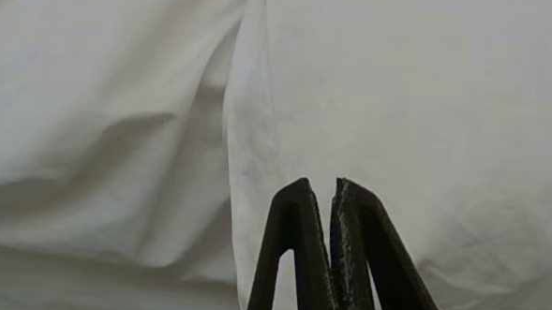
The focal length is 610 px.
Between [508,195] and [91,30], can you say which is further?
[91,30]

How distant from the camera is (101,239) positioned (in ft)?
1.009

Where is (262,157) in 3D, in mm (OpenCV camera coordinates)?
(-5, 2, 250)

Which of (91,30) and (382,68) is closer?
(382,68)

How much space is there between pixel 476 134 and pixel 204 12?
0.141 m

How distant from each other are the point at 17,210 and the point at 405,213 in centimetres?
18.6

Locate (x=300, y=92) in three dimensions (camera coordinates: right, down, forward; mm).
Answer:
(10, -24, 245)

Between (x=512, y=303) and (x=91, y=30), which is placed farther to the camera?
(x=91, y=30)

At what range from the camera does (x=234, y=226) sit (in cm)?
25.7

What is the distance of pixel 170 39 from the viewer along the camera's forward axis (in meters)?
0.287

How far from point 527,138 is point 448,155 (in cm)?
3.2

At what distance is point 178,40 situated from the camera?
288 mm

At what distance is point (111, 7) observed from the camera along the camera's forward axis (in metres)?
0.285

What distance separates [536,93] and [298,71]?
0.094 m

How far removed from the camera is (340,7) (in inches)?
9.97

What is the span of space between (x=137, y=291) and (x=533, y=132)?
252 mm

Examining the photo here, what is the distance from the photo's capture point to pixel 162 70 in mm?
281

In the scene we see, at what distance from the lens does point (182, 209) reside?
31.0cm

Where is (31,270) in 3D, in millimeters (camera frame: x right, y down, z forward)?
(-152, 72, 371)

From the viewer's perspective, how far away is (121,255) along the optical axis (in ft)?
1.036

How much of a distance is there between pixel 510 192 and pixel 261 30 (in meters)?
0.122
